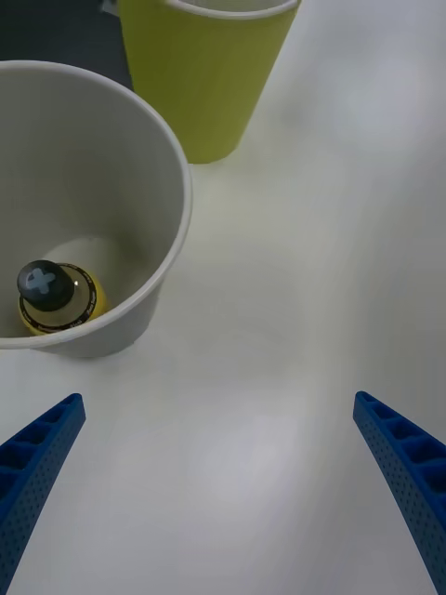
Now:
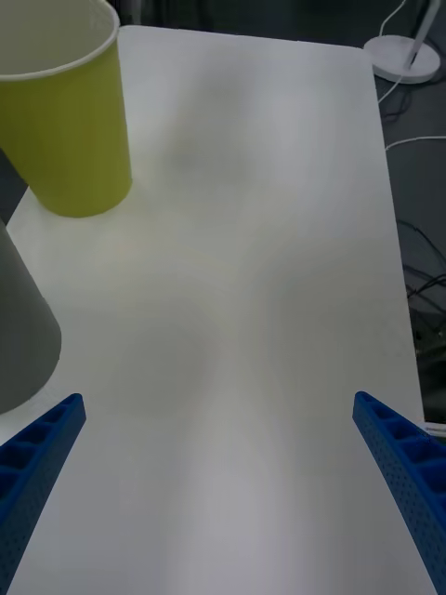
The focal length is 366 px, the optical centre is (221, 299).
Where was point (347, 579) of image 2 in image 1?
[386, 577]
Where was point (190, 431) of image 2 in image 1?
[272, 419]
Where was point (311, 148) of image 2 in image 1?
[429, 144]
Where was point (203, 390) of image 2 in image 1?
[288, 381]
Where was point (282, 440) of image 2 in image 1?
[352, 445]
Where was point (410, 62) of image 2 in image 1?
out of view
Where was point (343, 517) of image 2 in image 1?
[392, 524]
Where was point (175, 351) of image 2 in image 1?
[266, 336]
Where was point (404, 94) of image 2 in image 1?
out of view
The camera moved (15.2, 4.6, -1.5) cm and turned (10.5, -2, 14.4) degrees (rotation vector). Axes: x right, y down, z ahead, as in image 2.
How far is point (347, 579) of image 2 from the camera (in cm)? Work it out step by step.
In image 1: (386, 577)
Lens distortion: small
Without the rotation = (386, 577) rotated by (-10.5, 2, -14.4) degrees = (518, 643)
Disparity in x = 518 − 347 = 171 px
Pixels from centre = 518 − 221 = 297 px
Depth = (focal length × move right − pixels from centre × move ahead) / disparity = (366 × 15.2 − 297 × (-1.5)) / 171 = (5563.2 − (-445.5)) / 171 = 6008.7 / 171 = 35.1 cm
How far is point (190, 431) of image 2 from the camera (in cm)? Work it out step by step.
In image 1: (272, 419)
Lens distortion: small
Without the rotation = (272, 419) rotated by (-10.5, 2, -14.4) degrees = (329, 479)
Disparity in x = 329 − 190 = 139 px
Pixels from centre = 329 − 221 = 108 px
Depth = (focal length × move right − pixels from centre × move ahead) / disparity = (366 × 15.2 − 108 × (-1.5)) / 139 = (5563.2 − (-162)) / 139 = 5725.2 / 139 = 41.2 cm
